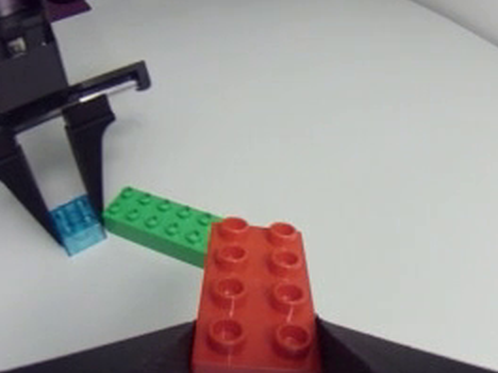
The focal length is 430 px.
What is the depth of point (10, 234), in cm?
29.4
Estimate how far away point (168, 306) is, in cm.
25.8
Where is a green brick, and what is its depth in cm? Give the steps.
Location: (159, 223)
Endpoints: (150, 247), (167, 199)
Size in the image = sqrt((167 - 150)**2 + (247 - 199)**2) = 51 px
Real size ~ 3.4 cm
Distance = focal length * real size / size in the image = 430 * 3.4 / 51 = 28.7 cm
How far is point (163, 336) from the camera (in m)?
0.085
